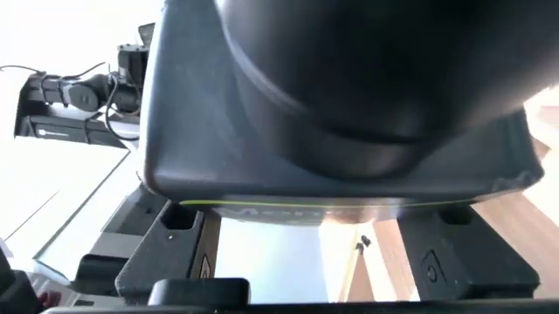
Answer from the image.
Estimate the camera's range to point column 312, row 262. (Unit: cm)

140.2

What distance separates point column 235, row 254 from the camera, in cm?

145.9

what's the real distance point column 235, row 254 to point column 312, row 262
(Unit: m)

0.395

